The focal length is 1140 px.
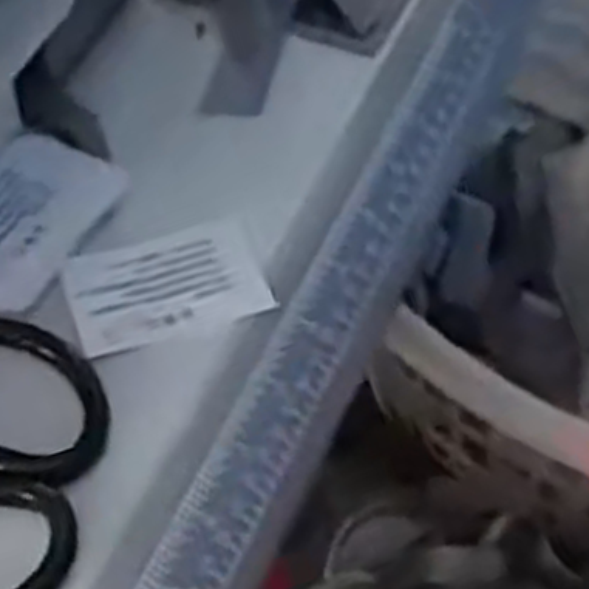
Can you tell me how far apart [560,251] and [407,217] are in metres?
0.210

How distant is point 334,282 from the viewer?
39.8cm

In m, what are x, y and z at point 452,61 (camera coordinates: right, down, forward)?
(0.061, -0.091, 0.455)

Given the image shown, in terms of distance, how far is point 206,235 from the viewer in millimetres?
398

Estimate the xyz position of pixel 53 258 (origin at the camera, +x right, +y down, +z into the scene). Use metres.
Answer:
(-0.082, -0.012, 0.382)

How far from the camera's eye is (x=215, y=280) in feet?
1.267

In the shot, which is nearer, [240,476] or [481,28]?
[240,476]

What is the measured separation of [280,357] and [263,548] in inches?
2.42

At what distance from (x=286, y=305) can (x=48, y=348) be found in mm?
81

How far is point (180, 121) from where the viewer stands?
42.7 cm

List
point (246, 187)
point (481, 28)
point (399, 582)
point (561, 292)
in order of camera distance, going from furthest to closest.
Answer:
1. point (399, 582)
2. point (561, 292)
3. point (481, 28)
4. point (246, 187)

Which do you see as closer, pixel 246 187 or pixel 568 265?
pixel 246 187

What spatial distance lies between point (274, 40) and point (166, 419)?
16.6 cm

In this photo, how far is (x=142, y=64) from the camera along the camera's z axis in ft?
1.455

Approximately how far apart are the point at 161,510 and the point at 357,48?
20.3cm

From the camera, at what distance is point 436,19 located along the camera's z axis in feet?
1.496

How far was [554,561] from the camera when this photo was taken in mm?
666

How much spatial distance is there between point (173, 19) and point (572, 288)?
0.855 ft

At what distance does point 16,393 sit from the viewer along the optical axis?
1.159 feet

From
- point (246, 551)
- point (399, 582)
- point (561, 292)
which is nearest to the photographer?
point (246, 551)

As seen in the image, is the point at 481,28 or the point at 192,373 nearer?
the point at 192,373

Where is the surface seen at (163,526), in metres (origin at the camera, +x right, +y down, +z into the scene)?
(-0.039, 0.069, 0.339)

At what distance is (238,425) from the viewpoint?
361mm
